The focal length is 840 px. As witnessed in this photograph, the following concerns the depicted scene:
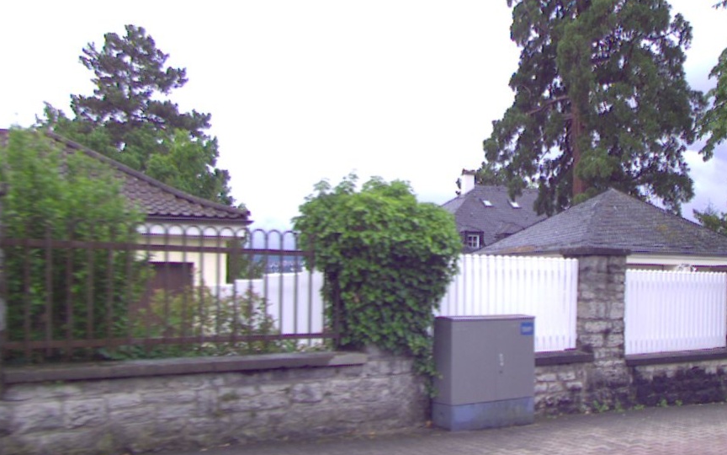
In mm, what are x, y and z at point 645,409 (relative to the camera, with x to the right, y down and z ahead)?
(3439, 2108, 9705)

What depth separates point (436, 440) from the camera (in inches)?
288

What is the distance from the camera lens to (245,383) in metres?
7.24

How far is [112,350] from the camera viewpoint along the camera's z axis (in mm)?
7010

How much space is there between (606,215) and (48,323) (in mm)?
17127

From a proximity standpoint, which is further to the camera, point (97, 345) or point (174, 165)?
point (174, 165)

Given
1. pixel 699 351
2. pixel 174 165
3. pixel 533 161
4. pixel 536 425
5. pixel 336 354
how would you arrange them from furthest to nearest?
pixel 174 165 > pixel 533 161 > pixel 699 351 > pixel 536 425 > pixel 336 354

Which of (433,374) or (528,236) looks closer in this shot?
(433,374)

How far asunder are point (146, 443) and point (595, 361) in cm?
529

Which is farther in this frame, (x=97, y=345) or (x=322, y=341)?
(x=322, y=341)

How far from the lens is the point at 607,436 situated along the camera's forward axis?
7.69 metres

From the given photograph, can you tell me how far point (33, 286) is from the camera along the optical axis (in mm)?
6865

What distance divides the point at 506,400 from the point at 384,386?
4.36 feet

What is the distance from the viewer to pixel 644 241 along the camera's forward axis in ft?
67.5

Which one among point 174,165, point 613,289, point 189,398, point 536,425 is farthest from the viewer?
point 174,165

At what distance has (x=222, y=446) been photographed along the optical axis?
6.93m

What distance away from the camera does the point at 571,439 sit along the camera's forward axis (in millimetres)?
7519

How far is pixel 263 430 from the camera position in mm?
7308

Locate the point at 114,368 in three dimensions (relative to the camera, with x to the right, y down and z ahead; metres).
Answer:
(-1.88, 1.05, 6.65)

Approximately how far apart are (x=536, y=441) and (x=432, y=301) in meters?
1.67

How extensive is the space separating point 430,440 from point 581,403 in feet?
9.30

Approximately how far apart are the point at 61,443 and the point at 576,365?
5601 millimetres

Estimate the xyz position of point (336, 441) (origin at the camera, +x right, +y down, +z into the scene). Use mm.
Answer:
(-223, 1789, 7208)
